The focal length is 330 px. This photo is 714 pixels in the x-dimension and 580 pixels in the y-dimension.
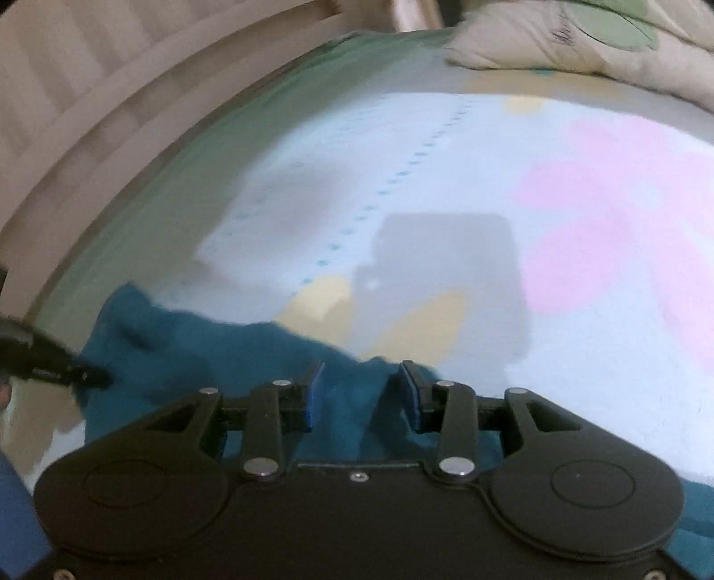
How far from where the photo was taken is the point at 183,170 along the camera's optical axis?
524 millimetres

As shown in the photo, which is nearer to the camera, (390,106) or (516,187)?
(516,187)

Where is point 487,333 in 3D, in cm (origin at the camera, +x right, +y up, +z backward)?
(7.7, -2.2, -18.6)

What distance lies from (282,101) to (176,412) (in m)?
0.66

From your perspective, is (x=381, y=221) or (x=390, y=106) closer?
(x=381, y=221)

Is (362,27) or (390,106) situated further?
(362,27)

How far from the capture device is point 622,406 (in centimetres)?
12.9

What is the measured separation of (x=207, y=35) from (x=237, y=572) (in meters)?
0.80

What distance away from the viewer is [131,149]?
20.06 inches

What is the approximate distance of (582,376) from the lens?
14.8cm

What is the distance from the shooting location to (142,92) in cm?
46.7

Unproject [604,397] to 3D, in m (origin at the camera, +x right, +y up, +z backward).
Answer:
(0.131, -0.054, -0.136)

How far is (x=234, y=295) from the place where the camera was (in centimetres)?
27.4

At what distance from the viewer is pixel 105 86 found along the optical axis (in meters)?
0.40

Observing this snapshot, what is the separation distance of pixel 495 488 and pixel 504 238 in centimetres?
20.5

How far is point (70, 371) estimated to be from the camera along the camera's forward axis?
0.17m

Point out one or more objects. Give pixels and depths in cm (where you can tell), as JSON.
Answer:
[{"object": "cream pillow", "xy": [580, 45]}, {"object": "pale bedsheet", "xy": [312, 169], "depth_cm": 36.3}]

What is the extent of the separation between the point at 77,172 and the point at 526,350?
2.384ft
